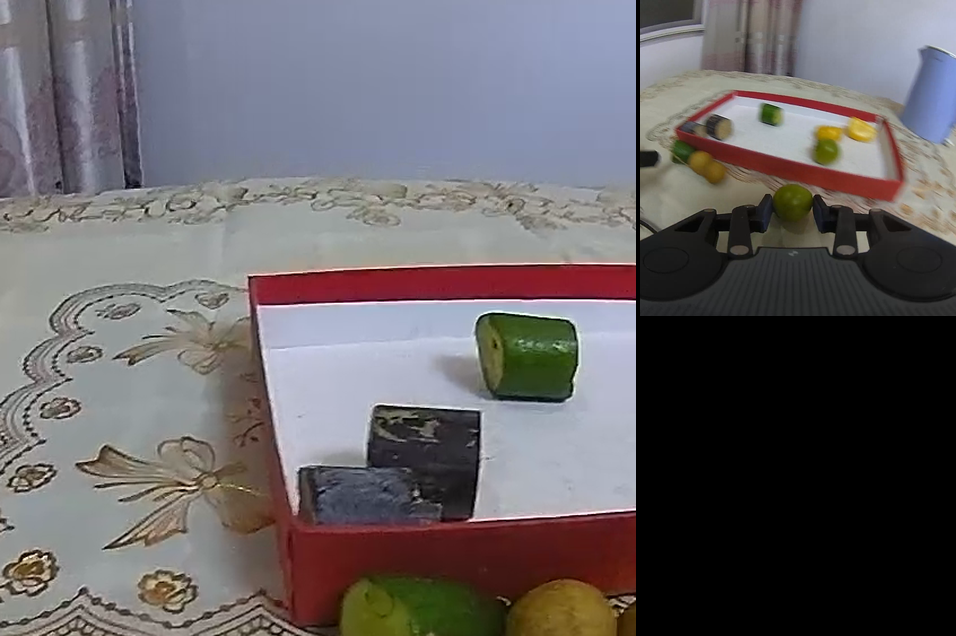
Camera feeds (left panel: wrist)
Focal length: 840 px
[request] What's the distance from my viewpoint to the red tray at pixel 630,551? No need to be exact.
[reply] 22 centimetres
[request] Between the surface at 135,375 and the surface at 395,574, which is nearer the lens?
[reply] The surface at 395,574
[request] For the surface at 214,634 and the surface at 37,30, which is farther from the camera?
[reply] The surface at 37,30
[request] When you look at this picture and think about how far things are from the camera, which would you say is nearer, the surface at 50,539 or the surface at 289,507?
[reply] The surface at 289,507
[request] Please report the distance between the lens and the surface at 270,254. No need to be exact.
[reply] 51 centimetres
[request] How far from the surface at 270,254 is the red tray at pixel 630,551? No need to be exact.
[reply] 33 centimetres
